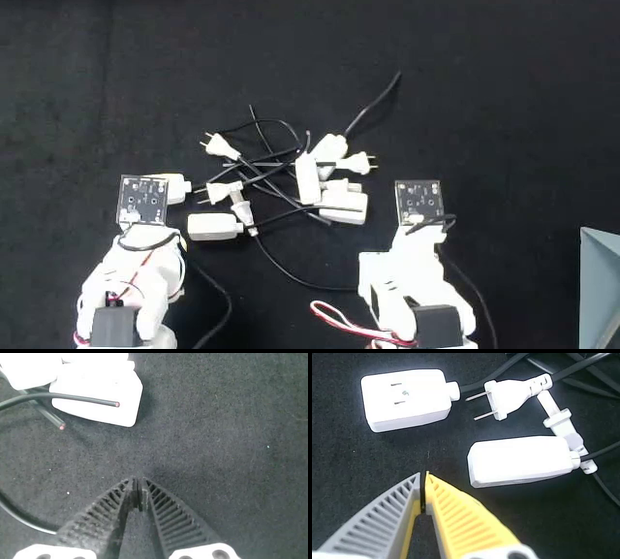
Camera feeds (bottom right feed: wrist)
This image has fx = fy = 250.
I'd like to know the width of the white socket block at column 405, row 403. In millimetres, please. Approximately 33 mm
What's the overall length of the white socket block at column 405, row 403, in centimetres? Approximately 6 cm
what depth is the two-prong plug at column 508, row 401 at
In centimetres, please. Approximately 15 cm
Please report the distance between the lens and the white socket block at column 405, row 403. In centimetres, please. Approximately 14 cm
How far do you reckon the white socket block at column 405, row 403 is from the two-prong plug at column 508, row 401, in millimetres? Approximately 60 mm
